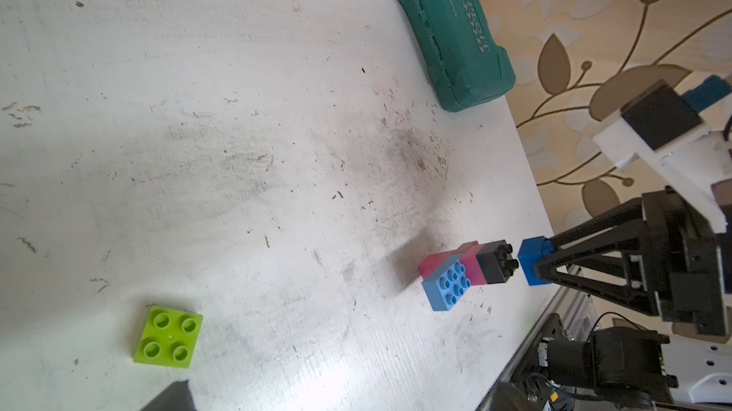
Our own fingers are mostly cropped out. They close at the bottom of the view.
**Question:** 30 centimetres forward along the gripper axis — would that still leave it short of the light blue brick at pixel (446, 285)?
**Answer:** No.

**Question:** With 11 centimetres more along my pointing direction, would I still be short of the lime green lego brick at pixel (170, 334)?
**Answer:** No.

**Question:** Left or right: where is the lime green lego brick at pixel (170, 334) relative to the jaws?
**Answer:** left

**Question:** Relative to my gripper, is the light blue brick at pixel (446, 285) on the left or the right?
**Answer:** right

